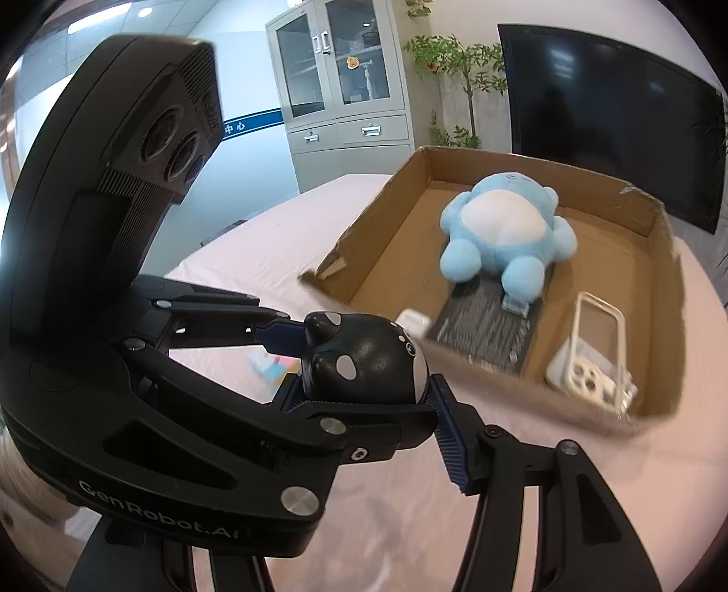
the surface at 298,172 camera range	147.4 cm
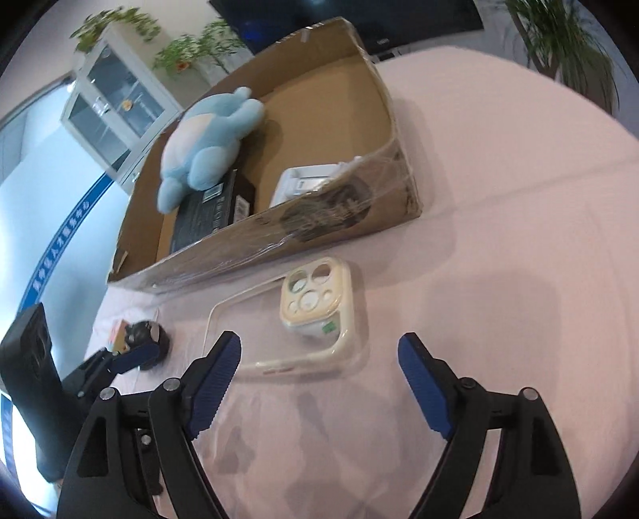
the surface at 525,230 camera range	11.6 cm
